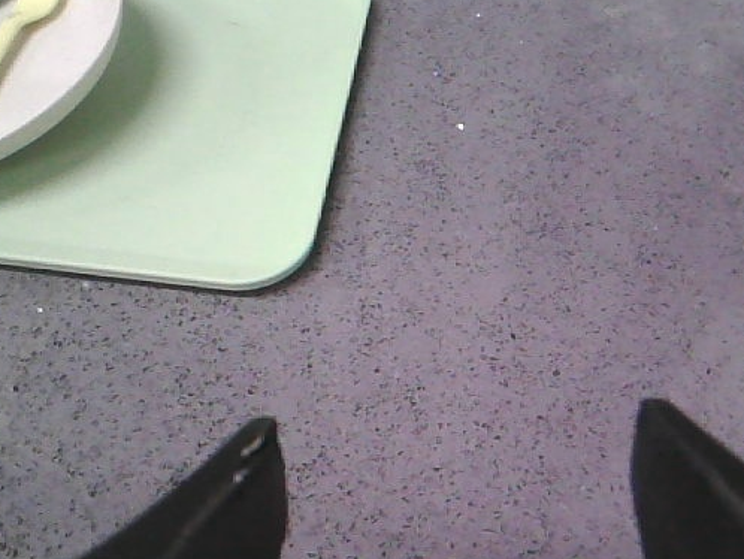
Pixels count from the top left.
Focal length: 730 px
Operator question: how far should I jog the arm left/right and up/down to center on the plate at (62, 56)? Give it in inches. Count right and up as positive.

-9.2, 1.2

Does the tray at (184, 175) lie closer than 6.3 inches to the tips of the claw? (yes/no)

No.

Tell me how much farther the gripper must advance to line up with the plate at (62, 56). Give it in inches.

13.7

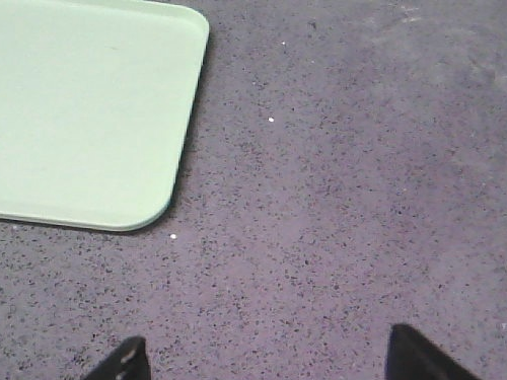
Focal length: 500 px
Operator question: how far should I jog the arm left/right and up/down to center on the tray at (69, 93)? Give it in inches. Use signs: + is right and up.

-6.6, 1.2

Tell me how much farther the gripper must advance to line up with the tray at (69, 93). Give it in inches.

13.2

